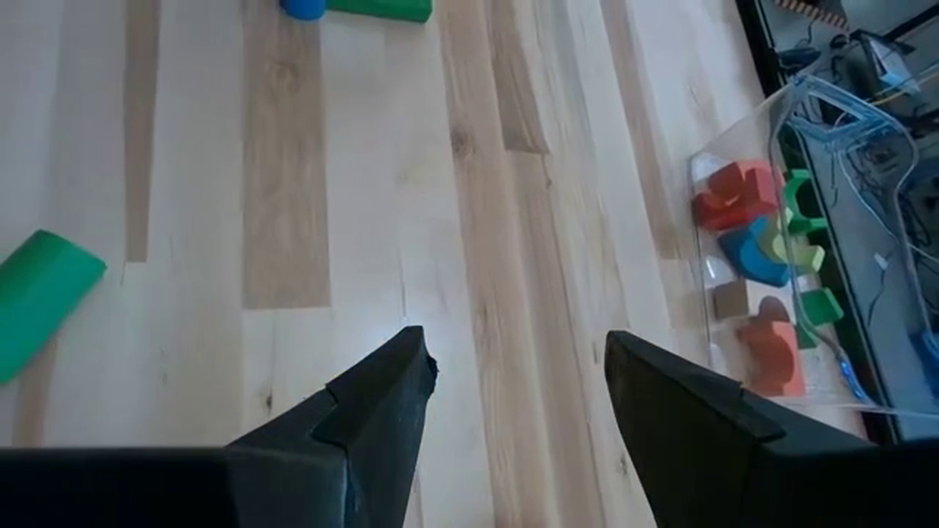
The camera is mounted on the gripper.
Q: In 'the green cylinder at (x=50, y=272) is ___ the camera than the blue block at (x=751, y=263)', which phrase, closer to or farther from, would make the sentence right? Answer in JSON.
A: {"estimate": "closer to"}
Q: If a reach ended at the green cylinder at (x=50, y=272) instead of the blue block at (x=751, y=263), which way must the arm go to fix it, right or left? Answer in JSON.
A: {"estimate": "right"}
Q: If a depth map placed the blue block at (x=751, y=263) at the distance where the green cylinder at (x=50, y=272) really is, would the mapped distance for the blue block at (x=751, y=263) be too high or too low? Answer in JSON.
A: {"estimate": "too low"}
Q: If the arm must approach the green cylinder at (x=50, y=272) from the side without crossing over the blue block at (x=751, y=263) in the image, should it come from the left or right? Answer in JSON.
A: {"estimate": "left"}
